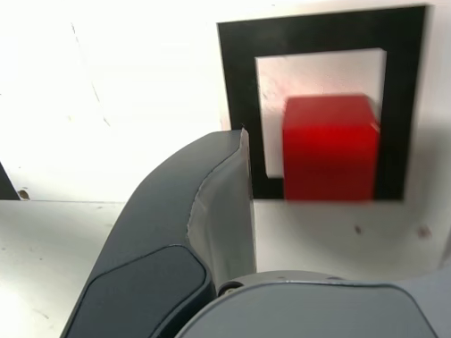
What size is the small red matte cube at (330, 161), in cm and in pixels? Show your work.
Physical span ≈ 5.2 cm
Opposite edges: (330, 96), (330, 200)
Span in pixels = 200 − 96 = 104 px
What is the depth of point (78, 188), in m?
0.242
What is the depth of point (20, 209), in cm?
26.3
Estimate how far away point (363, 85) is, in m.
0.174
